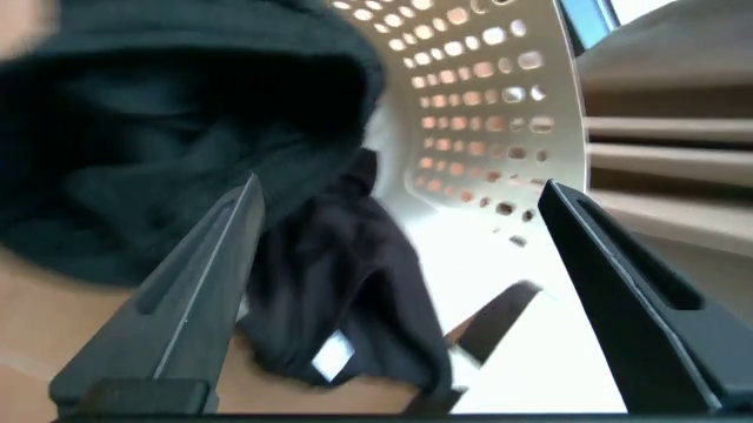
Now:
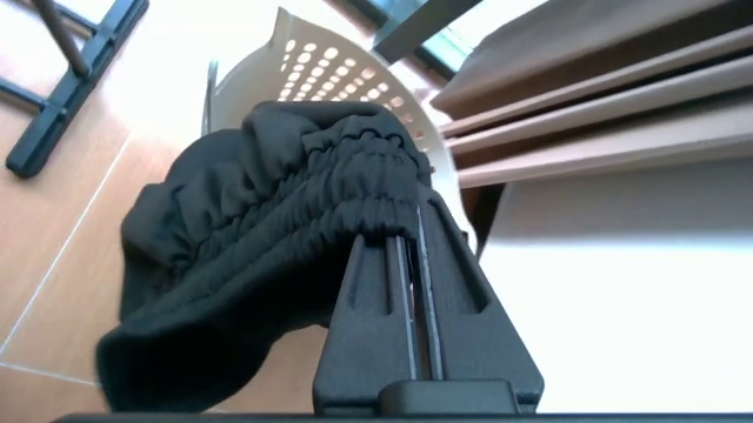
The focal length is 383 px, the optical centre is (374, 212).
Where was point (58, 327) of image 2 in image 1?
out of view
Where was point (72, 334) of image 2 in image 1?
out of view
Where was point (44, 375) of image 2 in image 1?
out of view
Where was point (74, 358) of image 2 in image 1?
out of view
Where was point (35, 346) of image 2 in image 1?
out of view
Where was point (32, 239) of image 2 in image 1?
out of view
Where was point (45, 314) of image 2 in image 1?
out of view
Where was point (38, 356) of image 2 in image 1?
out of view
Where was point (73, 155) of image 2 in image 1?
out of view
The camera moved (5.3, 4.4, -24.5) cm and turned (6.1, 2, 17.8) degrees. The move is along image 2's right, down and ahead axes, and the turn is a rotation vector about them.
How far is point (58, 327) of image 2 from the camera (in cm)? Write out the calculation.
Same point in image 1: out of view, so can't triangulate
Estimated depth ≈ 60.7 cm
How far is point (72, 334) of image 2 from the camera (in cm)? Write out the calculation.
Same point in image 1: out of view, so can't triangulate
Estimated depth ≈ 61.5 cm
